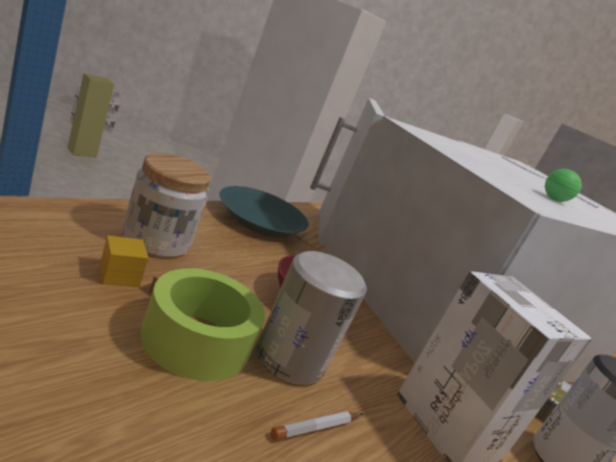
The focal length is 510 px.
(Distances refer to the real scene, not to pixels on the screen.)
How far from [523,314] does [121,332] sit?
349mm

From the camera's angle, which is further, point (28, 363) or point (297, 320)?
point (297, 320)

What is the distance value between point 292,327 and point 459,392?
0.541 feet

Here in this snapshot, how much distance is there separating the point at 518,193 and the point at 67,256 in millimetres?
483

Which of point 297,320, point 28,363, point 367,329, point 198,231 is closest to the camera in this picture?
point 28,363

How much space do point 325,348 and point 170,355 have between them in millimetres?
138

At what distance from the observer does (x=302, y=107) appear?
2.30m

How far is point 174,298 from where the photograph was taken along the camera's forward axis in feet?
1.59

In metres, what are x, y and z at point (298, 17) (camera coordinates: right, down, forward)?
(-0.042, -0.969, 2.296)

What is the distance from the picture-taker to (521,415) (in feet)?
1.50

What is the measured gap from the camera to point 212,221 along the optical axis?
726mm

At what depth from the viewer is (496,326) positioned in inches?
17.32

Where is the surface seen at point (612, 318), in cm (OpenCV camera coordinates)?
(39.8, 11.4, 66.0)

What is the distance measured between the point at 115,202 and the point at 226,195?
0.573 ft

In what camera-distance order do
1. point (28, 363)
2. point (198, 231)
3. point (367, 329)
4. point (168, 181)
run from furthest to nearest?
point (198, 231) > point (367, 329) > point (168, 181) > point (28, 363)

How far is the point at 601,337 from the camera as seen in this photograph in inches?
26.57

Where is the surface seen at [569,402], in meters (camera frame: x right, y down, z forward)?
(0.262, 0.172, 0.507)

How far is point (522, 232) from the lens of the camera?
1.633 feet

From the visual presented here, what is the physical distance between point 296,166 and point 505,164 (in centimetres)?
161.5

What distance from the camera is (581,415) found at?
1.610 ft

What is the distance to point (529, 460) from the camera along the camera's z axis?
0.52m

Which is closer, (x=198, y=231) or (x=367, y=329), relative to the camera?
(x=367, y=329)
